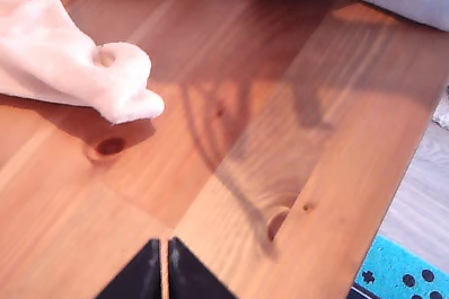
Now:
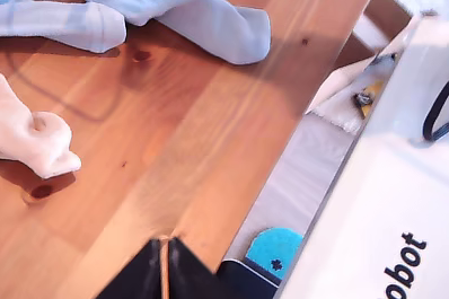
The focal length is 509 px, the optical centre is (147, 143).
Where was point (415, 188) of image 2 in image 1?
out of view
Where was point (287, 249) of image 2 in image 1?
[380, 261]
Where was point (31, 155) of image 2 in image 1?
[96, 90]
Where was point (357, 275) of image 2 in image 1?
out of view
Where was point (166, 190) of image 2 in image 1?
[281, 145]
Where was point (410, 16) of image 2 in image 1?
out of view
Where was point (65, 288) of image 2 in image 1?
hidden
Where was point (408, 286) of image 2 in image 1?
out of view
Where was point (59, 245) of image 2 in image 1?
[136, 216]
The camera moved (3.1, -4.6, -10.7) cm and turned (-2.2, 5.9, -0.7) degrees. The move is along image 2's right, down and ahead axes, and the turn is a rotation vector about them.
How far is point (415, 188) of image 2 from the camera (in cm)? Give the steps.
Match in image 1: out of view, so can't triangulate
Depth ≈ 42.0 cm
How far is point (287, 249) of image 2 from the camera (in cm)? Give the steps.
Match in image 1: (380, 261)
Lens distortion: small
With the camera's turn undone = (380, 261) rotated by (2.2, -5.9, 0.7) degrees = (316, 239)
Parallax in x = 316 - 287 = 29 px
Pixels from centre = 316 - 147 = 169 px
Depth = (focal length · move right - pixels from centre · move ahead) / parallax = (509 · 3.1 - 169 · (-10.7)) / 29 = (1577.9 - (-1808.3)) / 29 = 3386.2 / 29 = 116.8 cm
